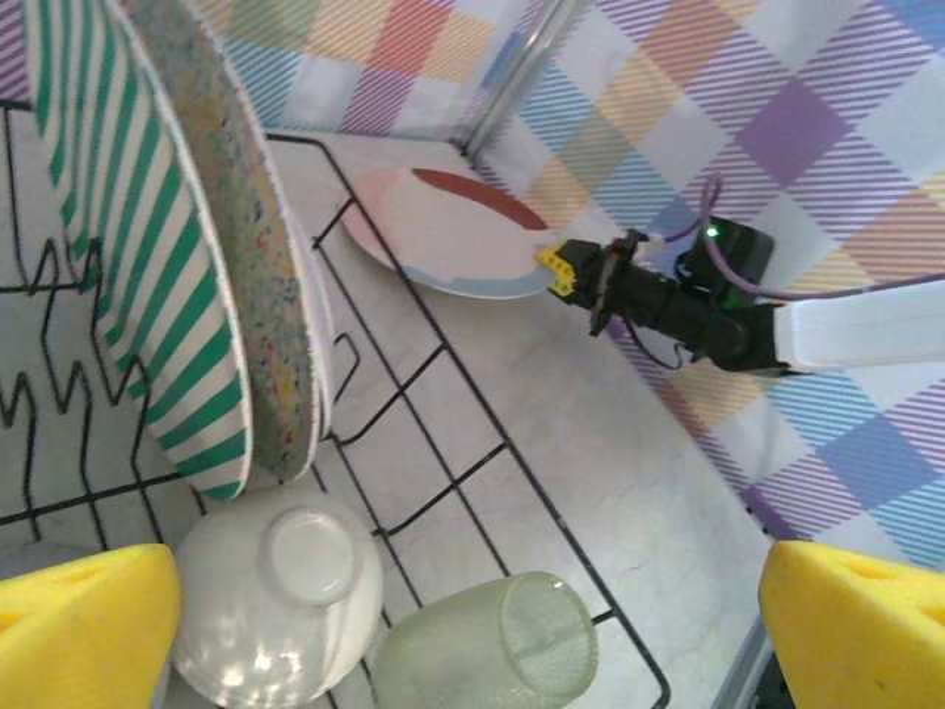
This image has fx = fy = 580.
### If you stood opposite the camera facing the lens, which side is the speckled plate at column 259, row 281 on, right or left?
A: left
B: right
B

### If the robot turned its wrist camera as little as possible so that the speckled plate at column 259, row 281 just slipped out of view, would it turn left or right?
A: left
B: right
B

